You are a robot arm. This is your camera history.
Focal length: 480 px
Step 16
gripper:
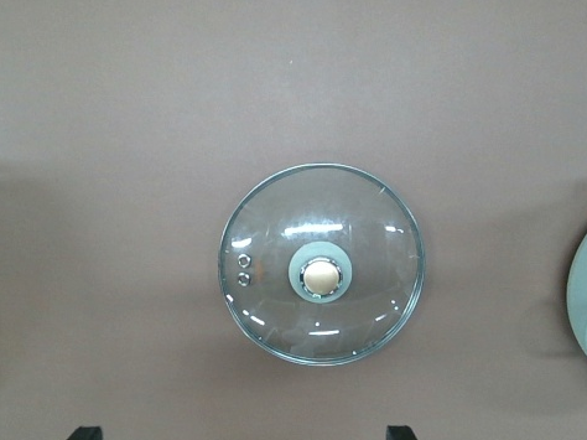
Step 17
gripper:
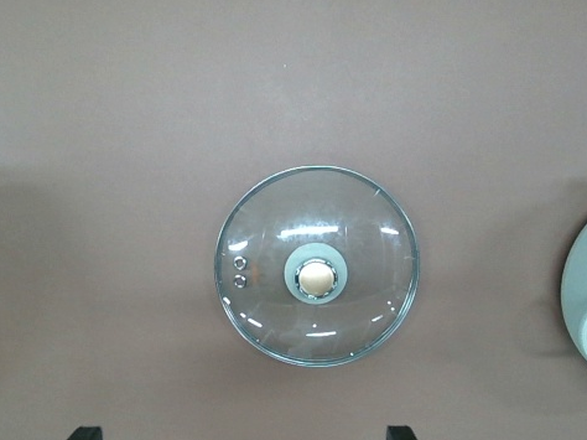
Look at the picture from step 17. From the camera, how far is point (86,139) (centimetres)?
55.2 centimetres
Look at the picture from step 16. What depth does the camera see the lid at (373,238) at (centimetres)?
55.9 centimetres
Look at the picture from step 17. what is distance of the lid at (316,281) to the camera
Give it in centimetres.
53.2 centimetres
